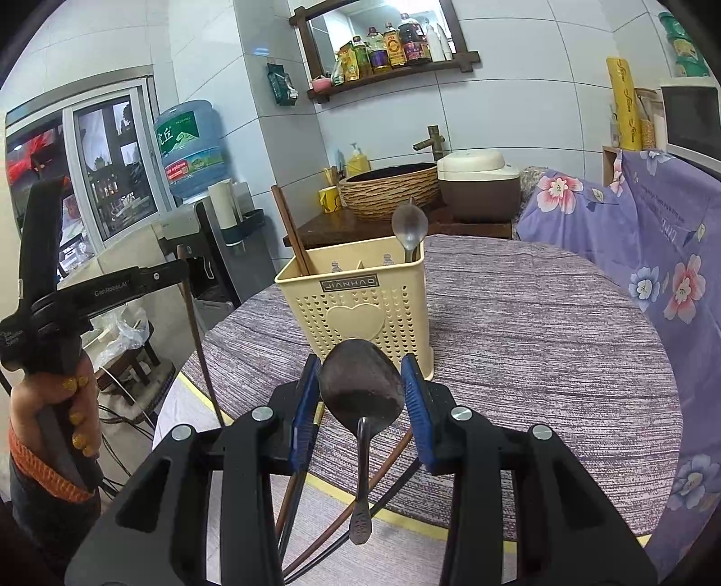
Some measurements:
(1) From the camera's point of view, is the spot at (507, 438) more than 14 centimetres away?
Solution: no
(2) The spot at (436, 359) closer than the spot at (461, 91)?
Solution: yes
(3) Tell me which of the spot at (360, 136) and the spot at (413, 61) sits nearer to the lens.
Solution: the spot at (413, 61)
